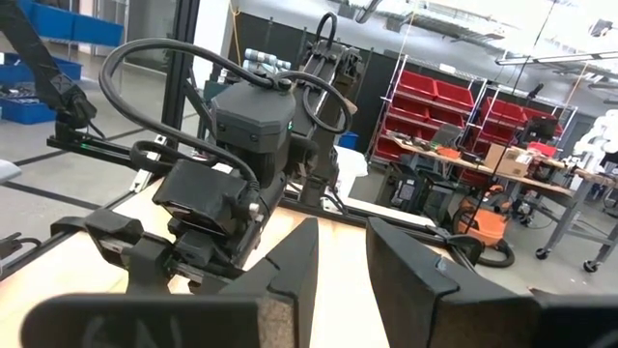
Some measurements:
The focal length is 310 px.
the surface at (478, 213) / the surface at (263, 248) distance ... 8.4 ft
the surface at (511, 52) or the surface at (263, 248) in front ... The surface at (263, 248)
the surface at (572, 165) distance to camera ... 9.1 ft
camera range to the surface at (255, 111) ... 0.7 ft
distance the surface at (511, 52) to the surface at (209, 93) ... 13.4 ft
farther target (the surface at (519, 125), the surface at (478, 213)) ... The surface at (519, 125)
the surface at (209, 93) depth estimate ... 7.7 ft
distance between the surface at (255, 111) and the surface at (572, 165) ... 11.5 ft
